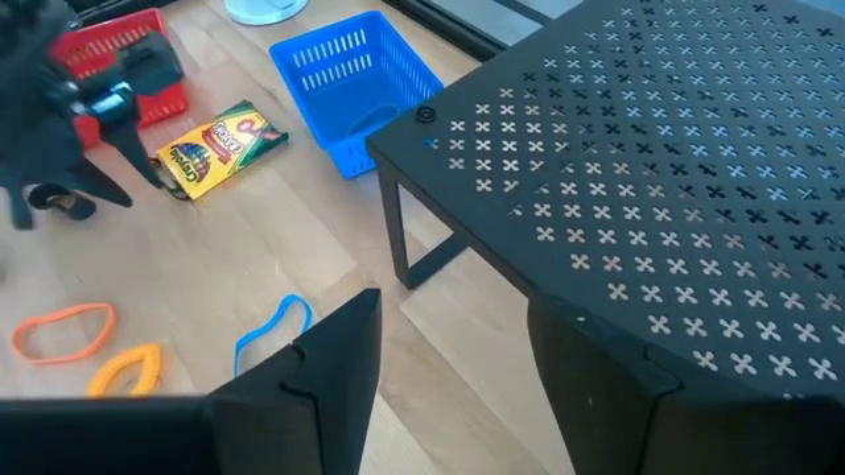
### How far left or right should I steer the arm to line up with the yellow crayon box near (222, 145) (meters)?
left: 0.196 meters

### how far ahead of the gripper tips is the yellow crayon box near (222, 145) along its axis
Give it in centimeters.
approx. 30.3 centimeters

